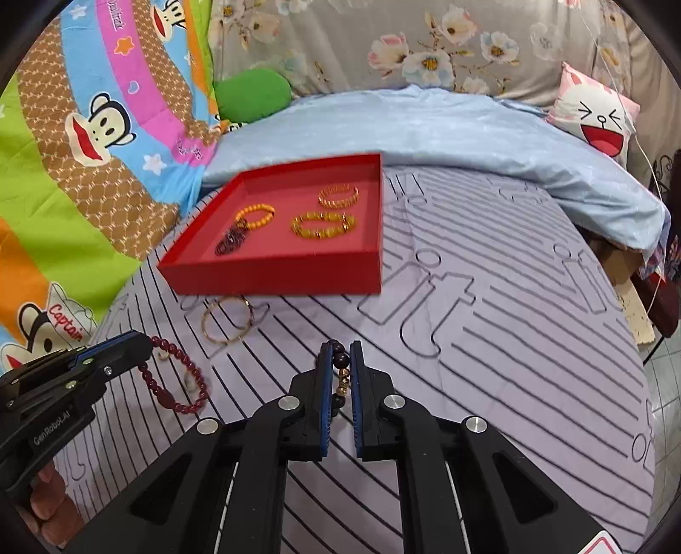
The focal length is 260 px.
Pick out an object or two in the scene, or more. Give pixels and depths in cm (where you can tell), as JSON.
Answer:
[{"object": "bed", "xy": [490, 341], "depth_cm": 18.1}, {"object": "dark bracelet", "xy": [341, 375]}]

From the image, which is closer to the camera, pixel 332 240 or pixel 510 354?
pixel 510 354

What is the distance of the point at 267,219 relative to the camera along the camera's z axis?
0.346 metres

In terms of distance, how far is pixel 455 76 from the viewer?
2.536ft

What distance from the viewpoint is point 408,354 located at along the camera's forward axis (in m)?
0.189

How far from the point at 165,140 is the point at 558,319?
0.793m

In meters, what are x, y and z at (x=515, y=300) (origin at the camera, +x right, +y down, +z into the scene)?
(0.156, 0.012, 0.201)

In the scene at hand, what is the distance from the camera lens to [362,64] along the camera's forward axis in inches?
32.22

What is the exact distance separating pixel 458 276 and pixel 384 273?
71 mm

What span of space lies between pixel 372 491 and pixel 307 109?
3.502 feet

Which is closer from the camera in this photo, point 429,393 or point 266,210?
point 429,393

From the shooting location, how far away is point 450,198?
326mm

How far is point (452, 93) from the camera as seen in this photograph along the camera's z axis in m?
0.799

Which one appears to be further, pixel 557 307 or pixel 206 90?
pixel 206 90

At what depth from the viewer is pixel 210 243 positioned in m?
0.334

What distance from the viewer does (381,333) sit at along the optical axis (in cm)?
20.5

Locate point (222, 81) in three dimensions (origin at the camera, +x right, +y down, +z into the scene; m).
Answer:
(-0.511, -0.877, 0.781)

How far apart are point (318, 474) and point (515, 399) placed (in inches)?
5.69
